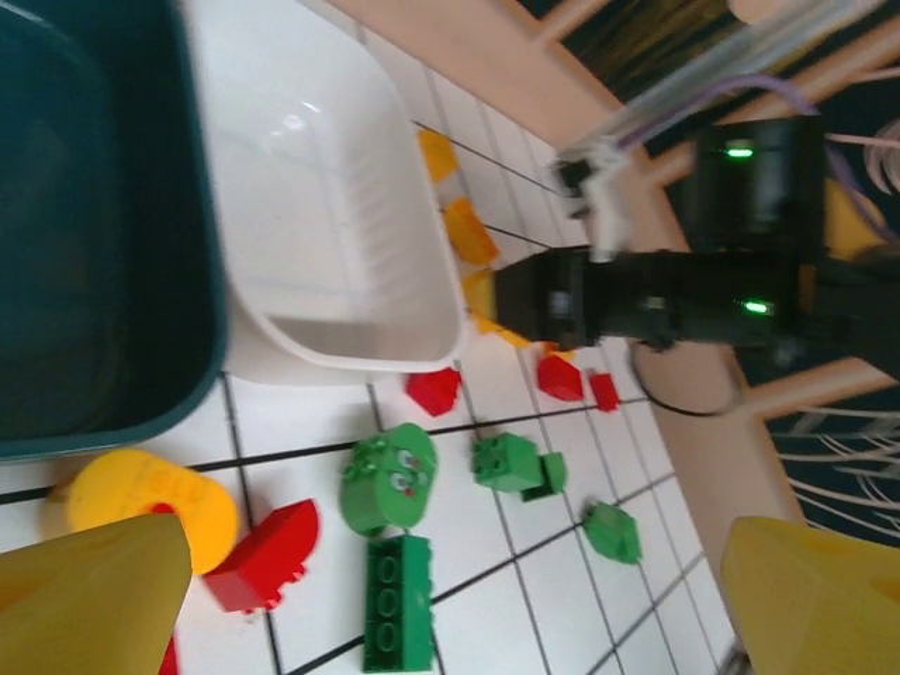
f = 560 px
<question>To carry something from the long green brick seen at (398, 602) over to the yellow round brick seen at (141, 492), which direction in the camera image does the arm travel, right or left? Return JSON.</question>
<answer>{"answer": "left"}</answer>
<question>After a horizontal flip of the picture, which one should I tell a viewer is the leftmost, the yellow round brick seen at (141, 492) or the long green brick seen at (398, 602)? Return JSON.</question>
<answer>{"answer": "the long green brick"}</answer>
